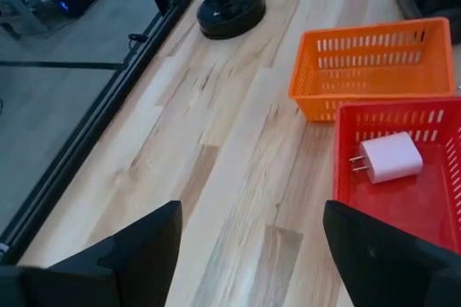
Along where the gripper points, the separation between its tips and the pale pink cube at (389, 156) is 0.172 m.
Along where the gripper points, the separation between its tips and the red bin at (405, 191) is 0.165 m.
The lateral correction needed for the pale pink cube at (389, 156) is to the right.
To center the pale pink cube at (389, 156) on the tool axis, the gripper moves 0.147 m to the right and 0.033 m down.
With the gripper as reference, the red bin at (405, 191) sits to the right.
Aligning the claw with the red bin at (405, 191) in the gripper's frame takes 0.166 m to the right and 0.069 m down.
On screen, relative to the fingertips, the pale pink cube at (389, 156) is higher.
